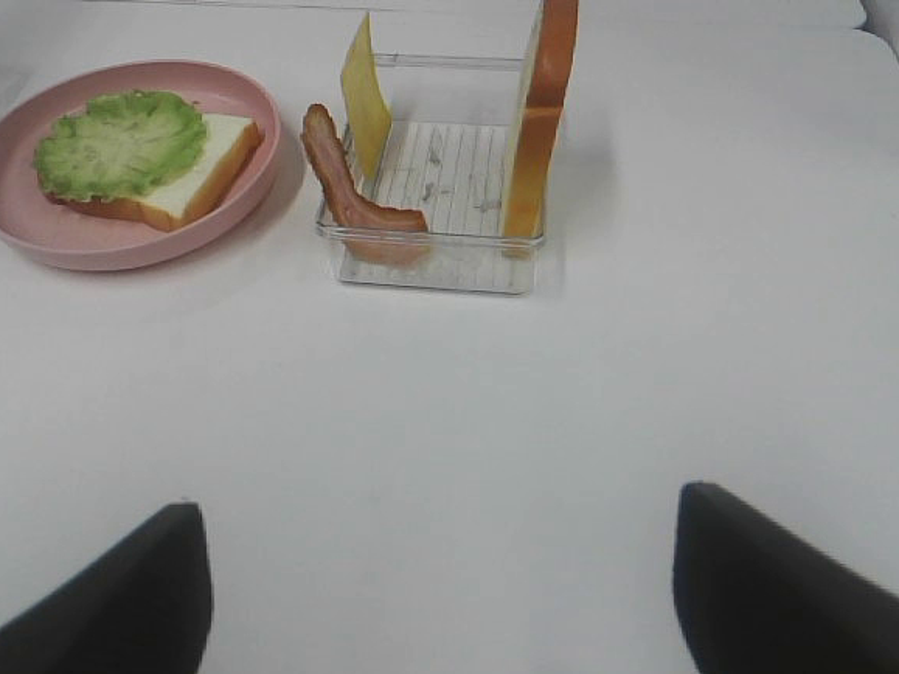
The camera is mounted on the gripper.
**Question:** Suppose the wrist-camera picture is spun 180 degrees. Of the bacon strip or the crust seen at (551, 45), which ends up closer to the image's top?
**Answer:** The bacon strip.

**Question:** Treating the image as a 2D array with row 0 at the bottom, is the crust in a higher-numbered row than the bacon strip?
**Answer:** Yes.

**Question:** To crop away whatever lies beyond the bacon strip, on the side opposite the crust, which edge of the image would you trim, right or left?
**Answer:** Left.

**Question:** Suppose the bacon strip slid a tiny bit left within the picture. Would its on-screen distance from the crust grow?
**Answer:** Yes.

